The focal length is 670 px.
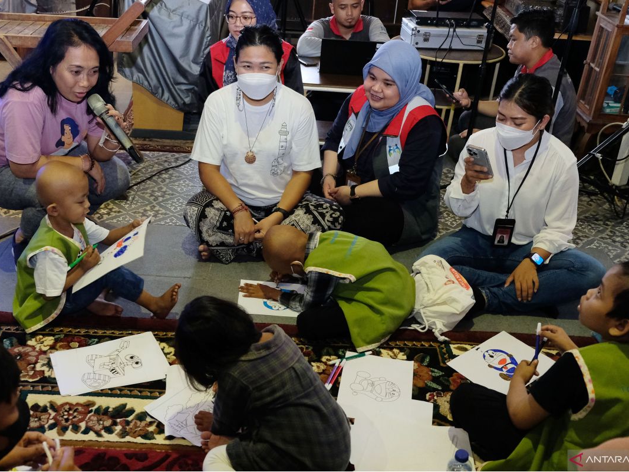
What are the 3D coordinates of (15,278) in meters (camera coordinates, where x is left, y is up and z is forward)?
(1.34, -0.19, 2.99)

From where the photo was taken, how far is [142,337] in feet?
8.59

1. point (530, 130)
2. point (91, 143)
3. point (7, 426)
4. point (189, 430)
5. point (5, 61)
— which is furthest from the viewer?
point (5, 61)

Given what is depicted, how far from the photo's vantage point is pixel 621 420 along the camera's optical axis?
72.3 inches

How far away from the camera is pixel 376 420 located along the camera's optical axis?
2300 mm

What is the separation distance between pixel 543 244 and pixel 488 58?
2363 mm

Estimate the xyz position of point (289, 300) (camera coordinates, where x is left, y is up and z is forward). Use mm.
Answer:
(104, -271, 2813)

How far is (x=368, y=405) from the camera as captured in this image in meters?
2.37

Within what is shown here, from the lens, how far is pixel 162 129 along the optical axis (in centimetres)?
469

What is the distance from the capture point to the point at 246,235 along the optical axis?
3041 mm

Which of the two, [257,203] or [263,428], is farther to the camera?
[257,203]

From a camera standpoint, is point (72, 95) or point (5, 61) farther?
point (5, 61)

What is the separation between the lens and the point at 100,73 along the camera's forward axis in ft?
10.3

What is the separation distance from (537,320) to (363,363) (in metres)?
0.91

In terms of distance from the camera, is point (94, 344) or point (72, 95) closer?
point (94, 344)

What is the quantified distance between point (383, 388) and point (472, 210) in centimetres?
100

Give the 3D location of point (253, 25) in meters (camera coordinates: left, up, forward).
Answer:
(0.33, 1.15, 3.65)

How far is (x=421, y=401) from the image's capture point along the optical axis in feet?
7.90

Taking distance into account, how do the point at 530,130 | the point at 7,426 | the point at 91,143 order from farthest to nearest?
the point at 91,143, the point at 530,130, the point at 7,426

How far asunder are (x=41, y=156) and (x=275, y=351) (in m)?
1.86

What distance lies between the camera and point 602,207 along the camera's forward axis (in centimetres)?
403

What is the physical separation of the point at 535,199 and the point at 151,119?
9.18 feet

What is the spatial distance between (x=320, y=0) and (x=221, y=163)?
14.4 ft
